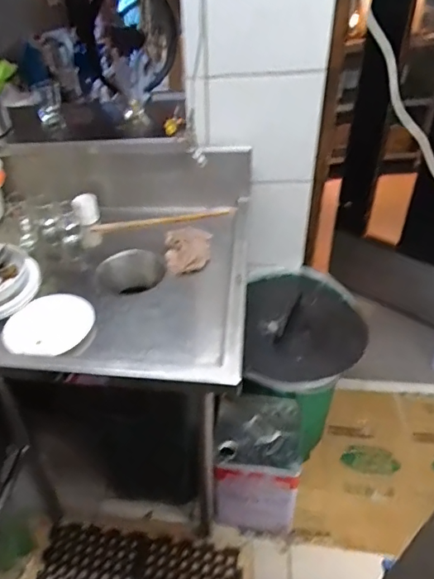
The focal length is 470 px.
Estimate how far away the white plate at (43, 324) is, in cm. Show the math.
Opposite edges: (4, 325), (94, 324)
Actual size ≈ 19.9 cm
Size in the image = √((94 − 4)² + (325 − 324)²) = 90 px
Depth = focal length × actual size ÷ size in the image = 470 × 19.9 ÷ 90 = 103.9 cm
